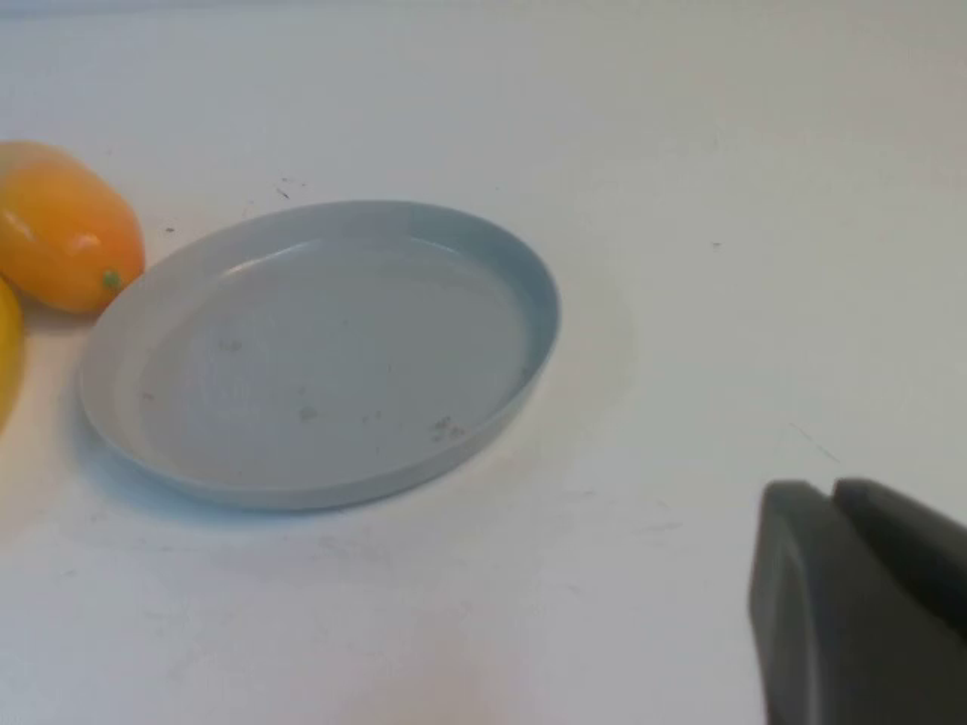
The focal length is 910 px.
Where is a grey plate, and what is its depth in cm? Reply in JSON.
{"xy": [321, 355], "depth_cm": 39.0}
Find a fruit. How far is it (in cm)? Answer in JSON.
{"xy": [71, 248], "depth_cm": 40.1}
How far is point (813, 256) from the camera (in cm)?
41.7
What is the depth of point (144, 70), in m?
0.657
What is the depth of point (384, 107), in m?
0.576
